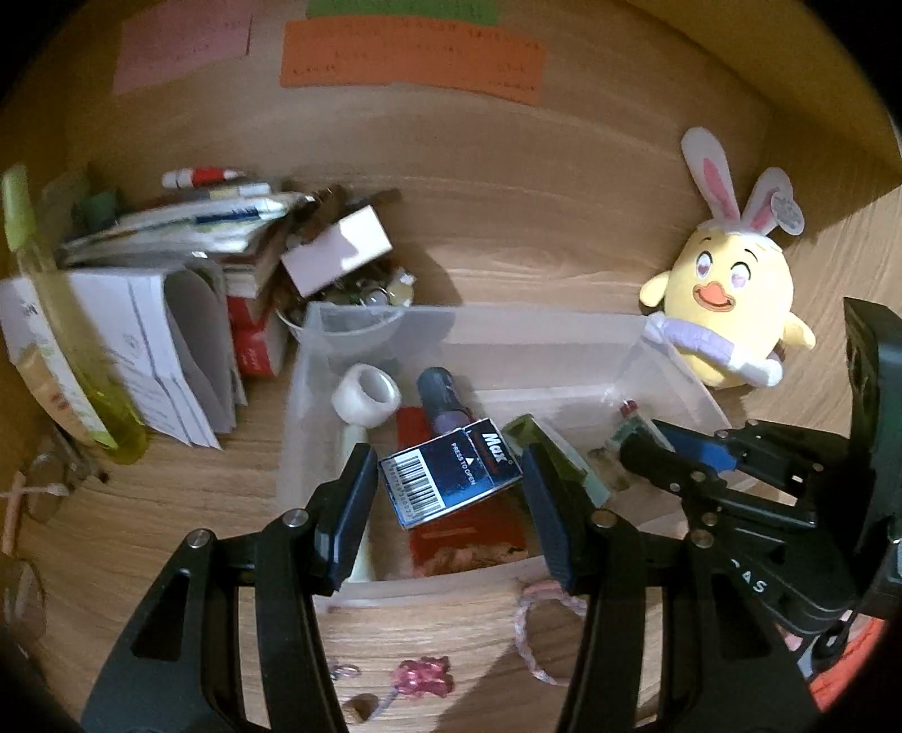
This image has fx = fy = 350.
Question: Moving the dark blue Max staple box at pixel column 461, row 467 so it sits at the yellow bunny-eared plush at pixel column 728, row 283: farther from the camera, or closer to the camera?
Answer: Farther.

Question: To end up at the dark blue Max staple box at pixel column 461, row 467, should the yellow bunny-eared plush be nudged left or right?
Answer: Left.

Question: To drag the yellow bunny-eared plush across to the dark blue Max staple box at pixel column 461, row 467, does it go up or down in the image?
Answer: Down.

